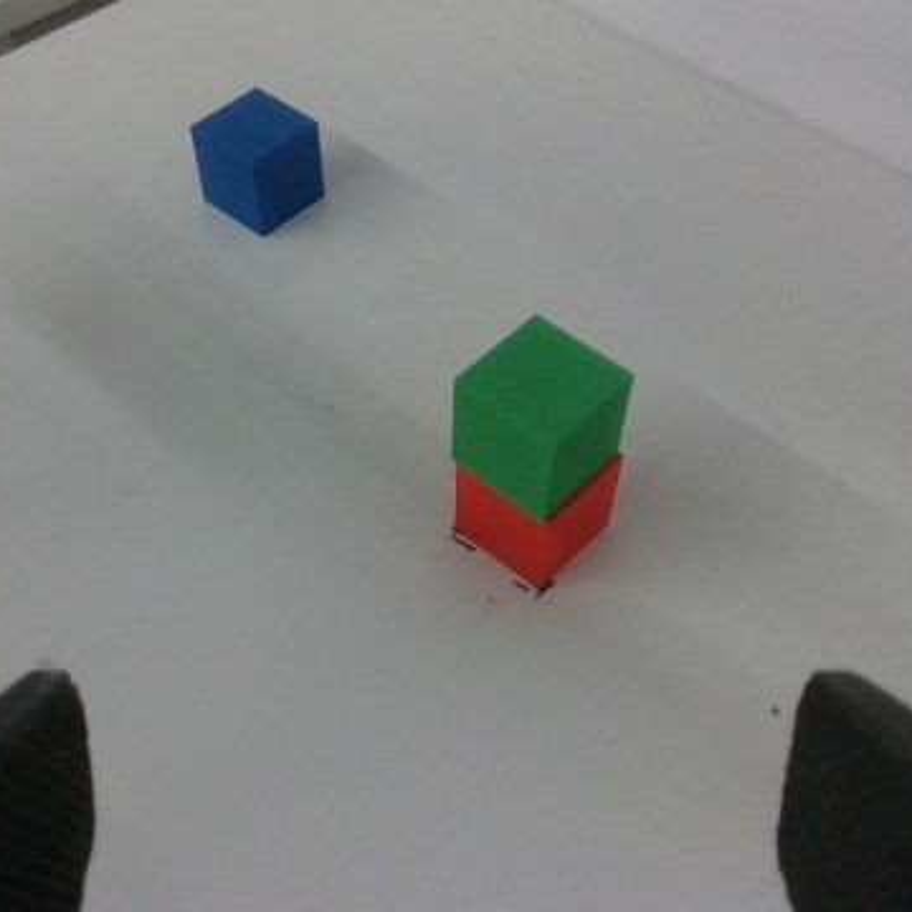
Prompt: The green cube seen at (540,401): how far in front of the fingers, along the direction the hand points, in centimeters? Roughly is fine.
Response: 31

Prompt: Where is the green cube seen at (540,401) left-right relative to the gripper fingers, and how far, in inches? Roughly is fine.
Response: 2 to the right

